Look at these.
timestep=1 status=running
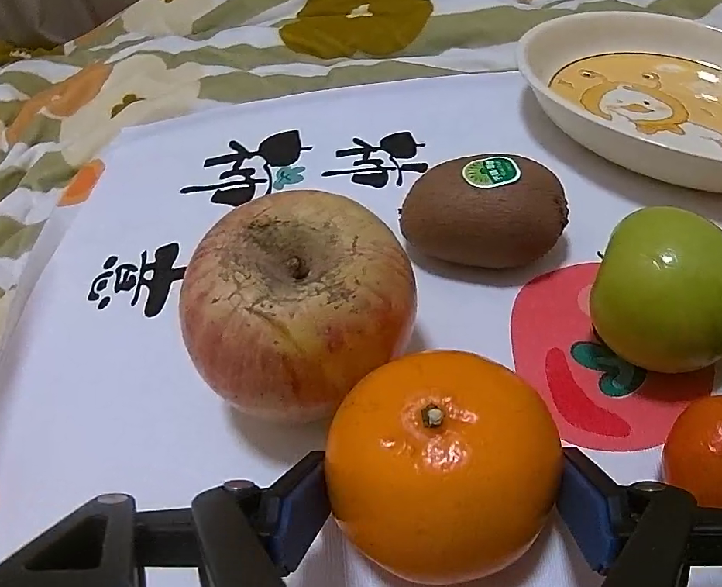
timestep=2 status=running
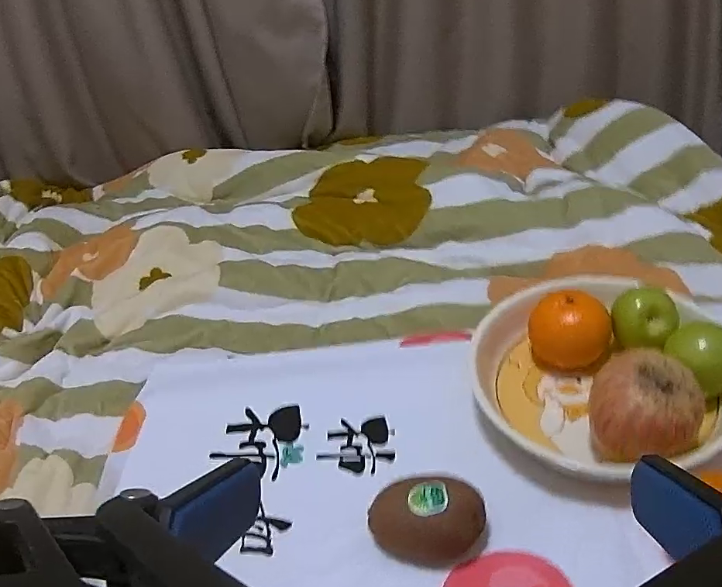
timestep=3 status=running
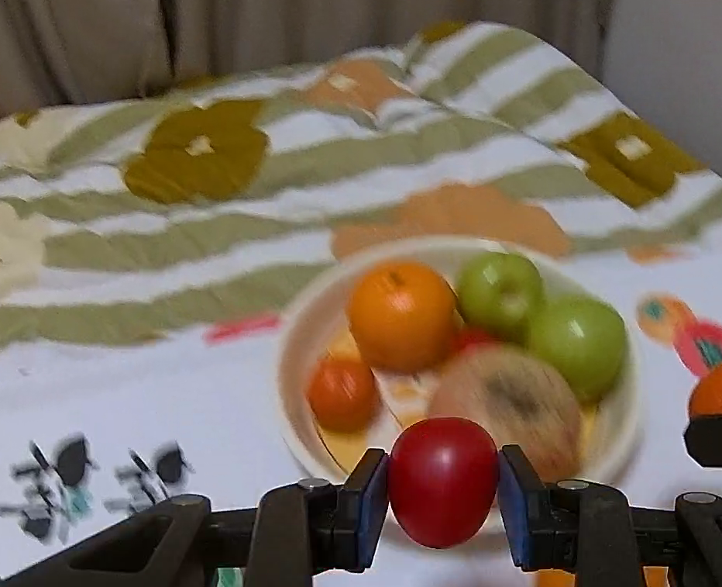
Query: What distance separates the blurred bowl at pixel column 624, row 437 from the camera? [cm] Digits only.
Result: 25.0
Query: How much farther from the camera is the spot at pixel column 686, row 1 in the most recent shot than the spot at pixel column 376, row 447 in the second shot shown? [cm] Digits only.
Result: 57.3
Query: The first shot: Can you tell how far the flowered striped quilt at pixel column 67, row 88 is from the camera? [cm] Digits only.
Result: 92.3
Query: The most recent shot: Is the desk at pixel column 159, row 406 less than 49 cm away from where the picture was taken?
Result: Yes
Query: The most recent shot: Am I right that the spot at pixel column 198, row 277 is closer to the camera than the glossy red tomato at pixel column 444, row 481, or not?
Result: No
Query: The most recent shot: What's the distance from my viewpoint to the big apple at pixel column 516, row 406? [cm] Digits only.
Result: 23.1
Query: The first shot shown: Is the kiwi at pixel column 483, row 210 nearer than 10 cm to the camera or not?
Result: No
